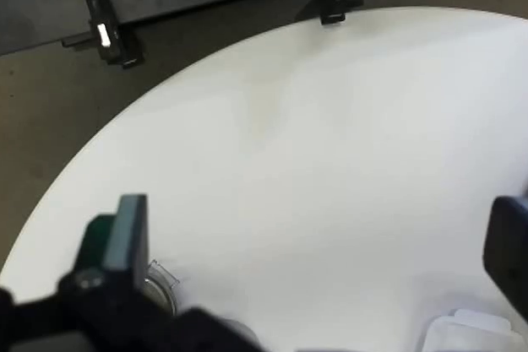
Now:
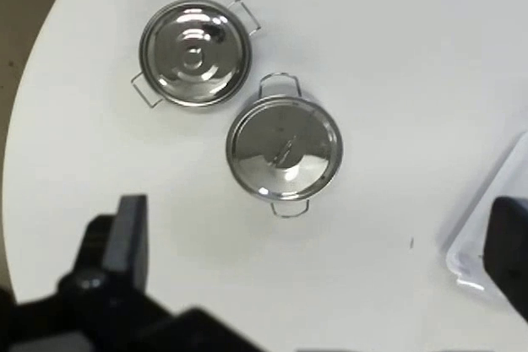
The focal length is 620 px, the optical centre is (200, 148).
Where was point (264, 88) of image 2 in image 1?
hidden
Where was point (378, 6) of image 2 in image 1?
[278, 237]
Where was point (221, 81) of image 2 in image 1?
hidden
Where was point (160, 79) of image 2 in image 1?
hidden
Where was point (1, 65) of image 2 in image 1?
out of view
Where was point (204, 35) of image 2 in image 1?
hidden
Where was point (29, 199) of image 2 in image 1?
out of view
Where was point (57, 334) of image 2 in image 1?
on the gripper
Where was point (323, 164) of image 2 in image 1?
out of view
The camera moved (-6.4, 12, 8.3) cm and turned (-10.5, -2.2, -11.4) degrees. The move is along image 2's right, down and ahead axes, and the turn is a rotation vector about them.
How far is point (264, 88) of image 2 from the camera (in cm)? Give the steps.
In image 1: hidden, so can't triangulate
Estimated depth ~ 59.1 cm
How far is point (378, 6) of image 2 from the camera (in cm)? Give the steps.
In image 1: (278, 237)
Lens distortion: small
Without the rotation = (278, 237) rotated by (10.5, 2.2, 11.4) degrees = (293, 140)
Disparity in y = 140 - 6 = 134 px
Pixels from centre = 140 - 148 = -8 px
Depth = (focal length * move down - pixels from centre * move ahead) / disparity = (620 * 12 - (-8) * 8.3) / 134 = (7440 - (-66.4)) / 134 = 7506.4 / 134 = 56.0 cm
